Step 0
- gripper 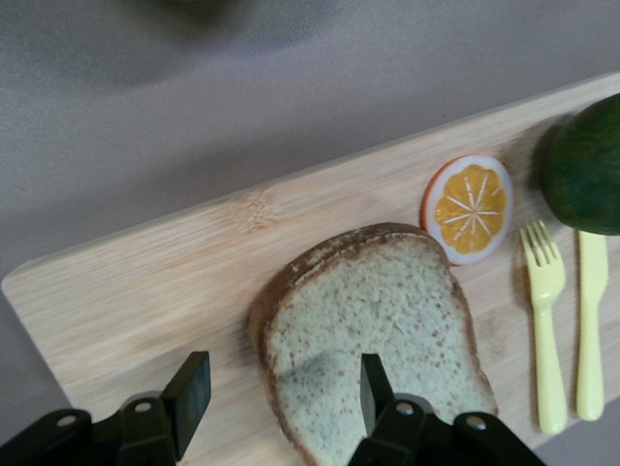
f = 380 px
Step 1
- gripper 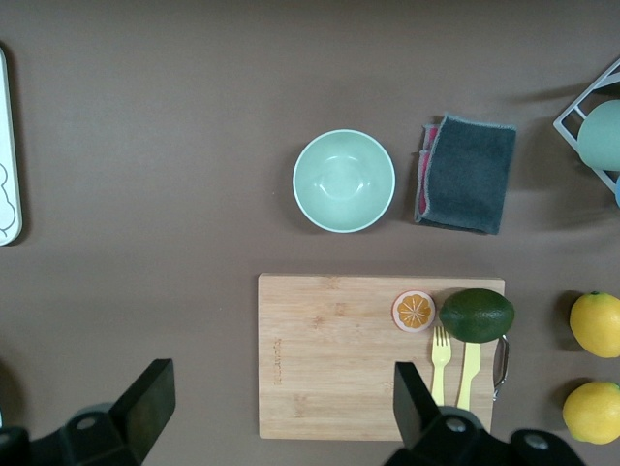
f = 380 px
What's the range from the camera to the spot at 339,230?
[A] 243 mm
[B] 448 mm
[B]
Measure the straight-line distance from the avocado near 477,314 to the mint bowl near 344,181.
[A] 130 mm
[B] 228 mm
[B]
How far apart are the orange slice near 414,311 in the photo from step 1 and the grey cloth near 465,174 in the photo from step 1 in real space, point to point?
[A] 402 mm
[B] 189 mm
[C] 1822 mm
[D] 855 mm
[B]
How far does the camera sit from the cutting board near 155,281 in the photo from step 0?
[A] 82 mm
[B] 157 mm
[B]
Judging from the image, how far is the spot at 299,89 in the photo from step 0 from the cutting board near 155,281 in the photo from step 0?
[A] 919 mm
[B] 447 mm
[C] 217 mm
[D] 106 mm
[D]
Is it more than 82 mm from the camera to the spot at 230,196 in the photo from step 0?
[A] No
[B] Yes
[B]
